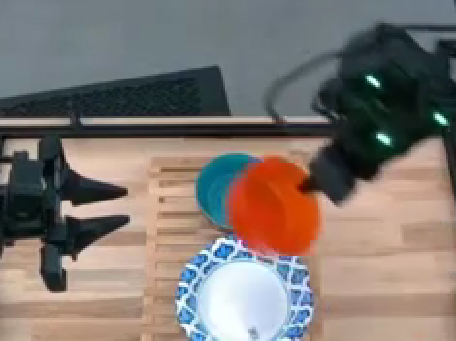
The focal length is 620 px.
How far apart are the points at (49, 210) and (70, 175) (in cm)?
4.8
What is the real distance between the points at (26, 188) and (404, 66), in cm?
39.2
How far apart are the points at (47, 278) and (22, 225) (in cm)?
7.0
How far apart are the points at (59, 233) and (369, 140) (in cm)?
34.8
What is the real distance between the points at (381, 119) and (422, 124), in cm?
4.2
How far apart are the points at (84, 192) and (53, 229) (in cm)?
6.9
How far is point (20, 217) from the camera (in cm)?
66.8
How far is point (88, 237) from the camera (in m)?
0.710
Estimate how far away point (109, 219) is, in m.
0.699
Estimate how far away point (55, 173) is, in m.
0.736
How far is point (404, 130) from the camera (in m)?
0.630
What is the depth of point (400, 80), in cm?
58.1
